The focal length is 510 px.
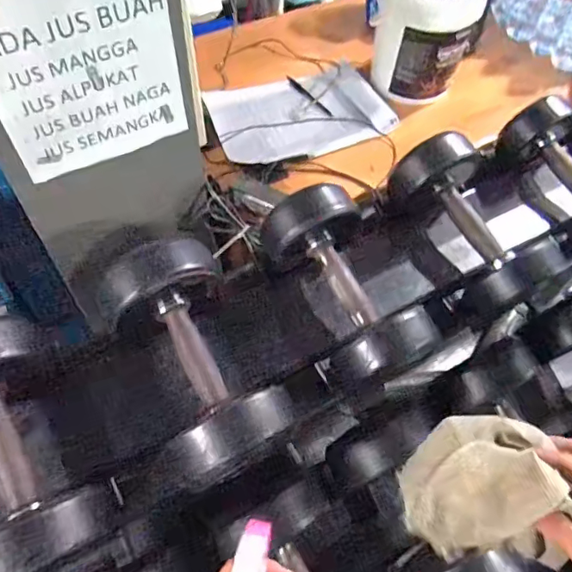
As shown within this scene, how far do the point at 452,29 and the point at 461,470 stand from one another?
0.855 m

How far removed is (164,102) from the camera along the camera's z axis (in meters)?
0.663

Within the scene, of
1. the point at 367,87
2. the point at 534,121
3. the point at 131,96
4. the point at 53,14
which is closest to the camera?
the point at 53,14

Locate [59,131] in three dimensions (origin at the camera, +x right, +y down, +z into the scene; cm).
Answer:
(-27.0, -18.4, 61.0)

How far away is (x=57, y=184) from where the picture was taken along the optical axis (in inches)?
26.51

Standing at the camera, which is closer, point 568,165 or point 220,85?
point 568,165

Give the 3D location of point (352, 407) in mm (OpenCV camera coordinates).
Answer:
(100, 183, 768)

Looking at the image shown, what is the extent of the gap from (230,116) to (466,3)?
18.71 inches

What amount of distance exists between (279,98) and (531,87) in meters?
0.622

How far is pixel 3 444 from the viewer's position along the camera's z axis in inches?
20.49

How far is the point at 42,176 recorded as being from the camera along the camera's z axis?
638 mm

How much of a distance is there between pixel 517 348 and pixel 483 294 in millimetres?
192

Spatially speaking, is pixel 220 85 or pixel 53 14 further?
pixel 220 85

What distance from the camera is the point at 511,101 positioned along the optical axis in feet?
3.580

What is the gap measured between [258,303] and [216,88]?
617 mm

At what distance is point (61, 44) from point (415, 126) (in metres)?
0.658

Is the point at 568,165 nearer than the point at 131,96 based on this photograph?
No

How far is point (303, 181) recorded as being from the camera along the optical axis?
0.899 metres

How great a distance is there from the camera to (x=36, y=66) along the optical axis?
541mm

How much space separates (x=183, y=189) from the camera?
0.810 meters

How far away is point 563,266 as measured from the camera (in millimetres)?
654

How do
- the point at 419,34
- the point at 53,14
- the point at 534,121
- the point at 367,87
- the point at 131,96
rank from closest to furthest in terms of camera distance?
the point at 53,14 < the point at 131,96 < the point at 534,121 < the point at 419,34 < the point at 367,87

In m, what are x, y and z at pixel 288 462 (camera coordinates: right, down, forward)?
(0.003, 0.257, 0.749)
